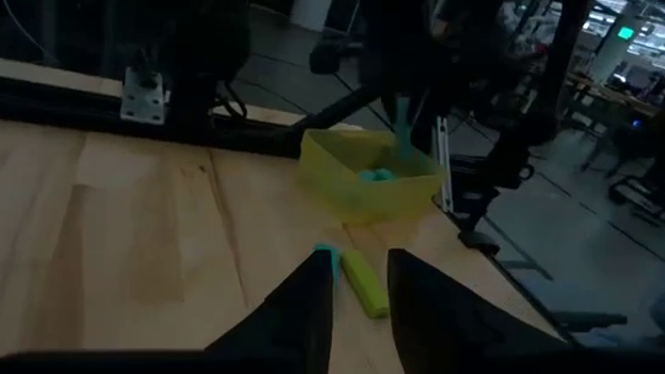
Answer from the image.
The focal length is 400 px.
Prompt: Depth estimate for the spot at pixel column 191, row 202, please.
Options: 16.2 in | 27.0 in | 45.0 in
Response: 16.2 in

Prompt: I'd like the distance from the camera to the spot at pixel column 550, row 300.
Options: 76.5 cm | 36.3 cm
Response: 76.5 cm

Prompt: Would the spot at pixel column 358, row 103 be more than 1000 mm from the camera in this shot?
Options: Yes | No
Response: No

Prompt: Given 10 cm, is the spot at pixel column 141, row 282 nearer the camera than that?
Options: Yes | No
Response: No

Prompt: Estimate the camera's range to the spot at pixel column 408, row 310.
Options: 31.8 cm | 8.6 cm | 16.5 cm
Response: 8.6 cm

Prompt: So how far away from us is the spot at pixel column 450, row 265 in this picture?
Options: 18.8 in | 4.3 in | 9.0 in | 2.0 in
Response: 18.8 in

